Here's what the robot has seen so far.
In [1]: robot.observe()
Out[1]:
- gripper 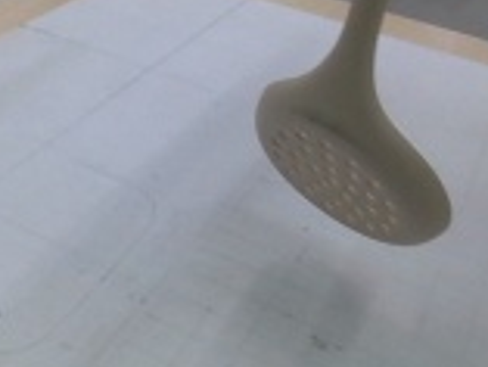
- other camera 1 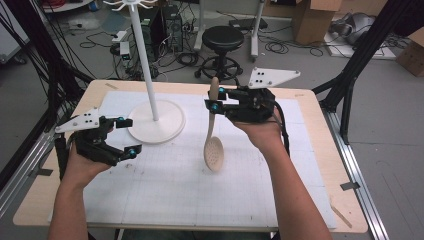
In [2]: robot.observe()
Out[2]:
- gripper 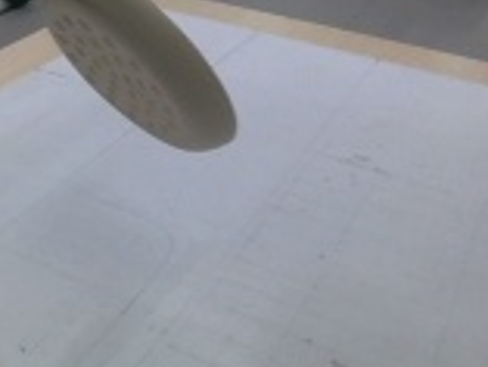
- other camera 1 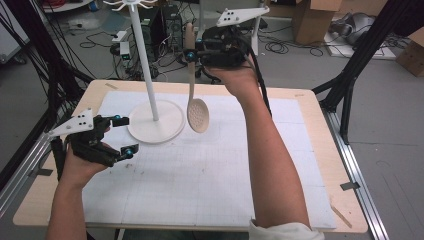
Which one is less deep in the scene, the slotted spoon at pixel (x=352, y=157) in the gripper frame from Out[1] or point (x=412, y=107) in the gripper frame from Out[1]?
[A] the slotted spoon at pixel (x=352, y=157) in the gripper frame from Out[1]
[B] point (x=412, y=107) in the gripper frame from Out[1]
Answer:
A
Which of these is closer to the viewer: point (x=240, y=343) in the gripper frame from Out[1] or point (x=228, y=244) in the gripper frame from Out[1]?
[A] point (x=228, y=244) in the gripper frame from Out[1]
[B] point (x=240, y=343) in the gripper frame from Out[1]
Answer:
B
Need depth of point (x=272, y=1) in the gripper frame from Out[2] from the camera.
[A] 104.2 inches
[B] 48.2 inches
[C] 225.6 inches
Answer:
A
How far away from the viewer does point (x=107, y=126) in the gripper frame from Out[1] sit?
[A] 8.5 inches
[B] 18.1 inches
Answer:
B
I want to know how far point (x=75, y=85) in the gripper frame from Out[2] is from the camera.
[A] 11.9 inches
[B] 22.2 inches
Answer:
B
